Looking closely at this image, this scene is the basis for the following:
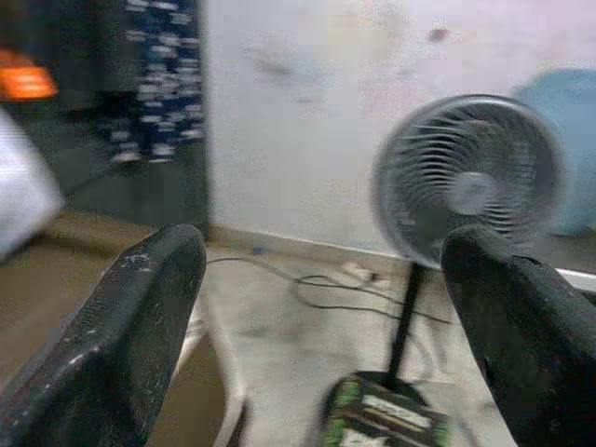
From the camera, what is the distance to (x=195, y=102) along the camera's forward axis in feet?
3.57

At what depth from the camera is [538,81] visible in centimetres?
101.3

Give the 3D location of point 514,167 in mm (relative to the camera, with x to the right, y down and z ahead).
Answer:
(294, -79, 518)

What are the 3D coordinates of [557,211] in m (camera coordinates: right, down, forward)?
(0.360, -0.018, 0.528)

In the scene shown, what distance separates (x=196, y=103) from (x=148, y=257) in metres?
1.12

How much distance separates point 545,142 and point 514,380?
537mm

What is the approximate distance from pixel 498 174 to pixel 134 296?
556 mm

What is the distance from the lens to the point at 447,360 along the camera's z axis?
109.6 cm

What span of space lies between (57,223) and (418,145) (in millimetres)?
435

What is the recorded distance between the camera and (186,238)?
8.8cm

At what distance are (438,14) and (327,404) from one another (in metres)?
1.11

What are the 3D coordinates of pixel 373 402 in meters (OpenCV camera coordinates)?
(0.156, 0.376, 0.799)

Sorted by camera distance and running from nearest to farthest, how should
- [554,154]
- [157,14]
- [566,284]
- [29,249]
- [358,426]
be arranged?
[566,284]
[29,249]
[554,154]
[358,426]
[157,14]

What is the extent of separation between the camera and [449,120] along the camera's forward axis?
507 millimetres

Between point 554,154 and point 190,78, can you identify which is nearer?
point 554,154

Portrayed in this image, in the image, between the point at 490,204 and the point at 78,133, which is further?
the point at 78,133

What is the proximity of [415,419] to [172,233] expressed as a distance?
84.0 centimetres

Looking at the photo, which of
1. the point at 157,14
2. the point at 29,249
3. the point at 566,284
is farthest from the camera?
the point at 157,14

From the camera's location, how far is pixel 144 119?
86.7cm

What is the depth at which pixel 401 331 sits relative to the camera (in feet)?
2.58

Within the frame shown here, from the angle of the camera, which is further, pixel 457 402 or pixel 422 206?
pixel 457 402

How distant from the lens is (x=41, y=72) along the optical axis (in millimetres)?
702

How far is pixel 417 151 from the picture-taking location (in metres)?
0.53
